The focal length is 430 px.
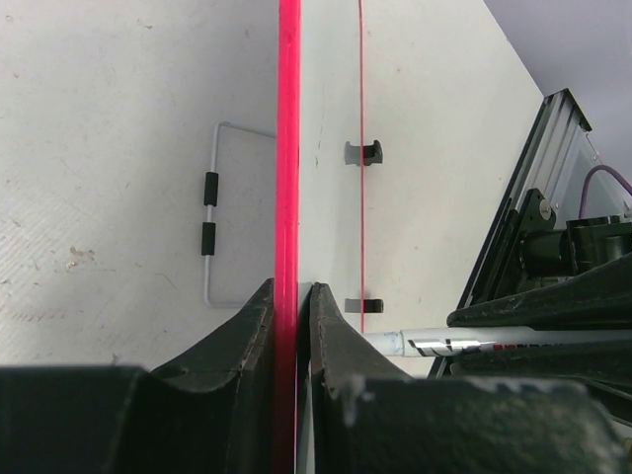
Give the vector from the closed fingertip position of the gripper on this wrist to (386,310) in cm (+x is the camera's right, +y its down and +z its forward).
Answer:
(8.0, 5.8, 29.6)

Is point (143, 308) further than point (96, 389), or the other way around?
point (143, 308)

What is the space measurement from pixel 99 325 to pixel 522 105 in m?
0.62

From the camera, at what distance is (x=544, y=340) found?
148mm

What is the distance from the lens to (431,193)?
0.50 m

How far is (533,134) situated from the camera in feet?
2.11

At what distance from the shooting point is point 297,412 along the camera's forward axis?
0.364 ft

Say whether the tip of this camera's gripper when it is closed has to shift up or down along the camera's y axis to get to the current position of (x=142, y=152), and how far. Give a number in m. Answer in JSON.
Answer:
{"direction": "up", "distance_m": 0.083}

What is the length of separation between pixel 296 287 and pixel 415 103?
1.439ft

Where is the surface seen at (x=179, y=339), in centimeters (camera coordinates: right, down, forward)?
(-10.5, 7.8, 32.4)

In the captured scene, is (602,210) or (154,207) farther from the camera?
(602,210)

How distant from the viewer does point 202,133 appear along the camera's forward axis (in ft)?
1.15

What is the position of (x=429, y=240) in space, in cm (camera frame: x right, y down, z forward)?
(12.9, 0.4, 49.1)

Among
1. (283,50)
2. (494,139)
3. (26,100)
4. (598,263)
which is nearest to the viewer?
(283,50)

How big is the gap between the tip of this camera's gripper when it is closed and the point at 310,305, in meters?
0.02

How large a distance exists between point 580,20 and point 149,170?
2.072ft

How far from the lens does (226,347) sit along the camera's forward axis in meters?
0.09

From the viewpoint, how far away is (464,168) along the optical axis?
0.54 m

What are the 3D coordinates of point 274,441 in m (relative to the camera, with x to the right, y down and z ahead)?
(-0.010, 0.051, 0.105)

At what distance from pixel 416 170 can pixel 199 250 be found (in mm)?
270

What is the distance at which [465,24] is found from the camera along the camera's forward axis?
0.57 metres

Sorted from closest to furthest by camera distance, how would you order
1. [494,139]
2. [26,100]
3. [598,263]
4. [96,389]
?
[96,389]
[26,100]
[598,263]
[494,139]

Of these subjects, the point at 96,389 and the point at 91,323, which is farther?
the point at 91,323

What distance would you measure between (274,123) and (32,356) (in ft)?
0.85

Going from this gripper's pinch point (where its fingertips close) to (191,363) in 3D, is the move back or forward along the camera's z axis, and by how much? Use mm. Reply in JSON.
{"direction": "back", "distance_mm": 72}

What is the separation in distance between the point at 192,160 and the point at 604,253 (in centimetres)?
43.9

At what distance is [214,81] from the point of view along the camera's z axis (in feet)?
1.18
